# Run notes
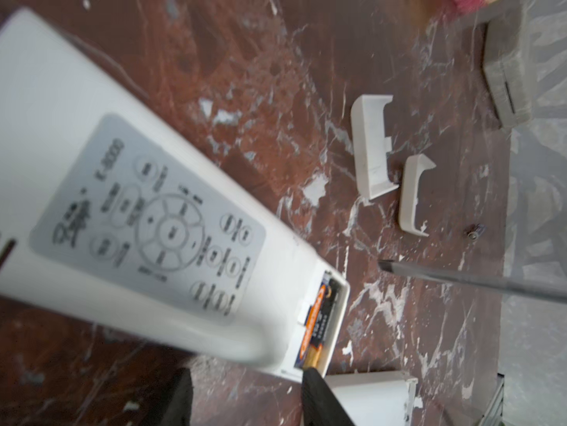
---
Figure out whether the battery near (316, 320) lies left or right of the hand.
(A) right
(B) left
A
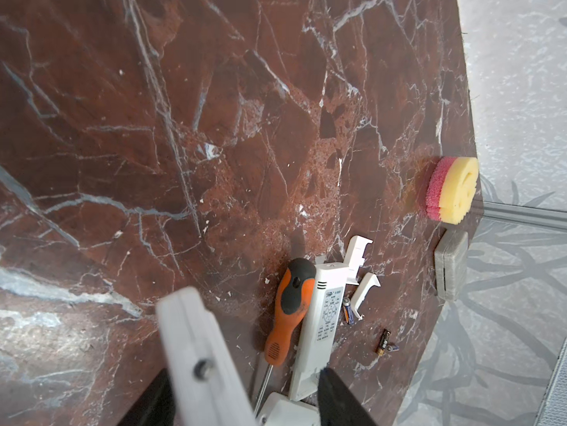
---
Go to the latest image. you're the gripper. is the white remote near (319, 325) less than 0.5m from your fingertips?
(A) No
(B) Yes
B
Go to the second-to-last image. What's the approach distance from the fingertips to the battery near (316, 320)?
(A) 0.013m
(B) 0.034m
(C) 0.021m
B
